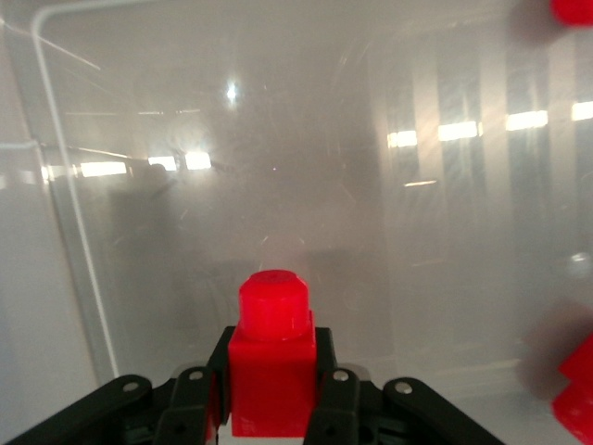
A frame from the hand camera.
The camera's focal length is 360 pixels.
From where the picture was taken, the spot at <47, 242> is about 183 mm away.
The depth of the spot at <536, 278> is 184 mm.
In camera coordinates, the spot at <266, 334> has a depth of 129 mm.
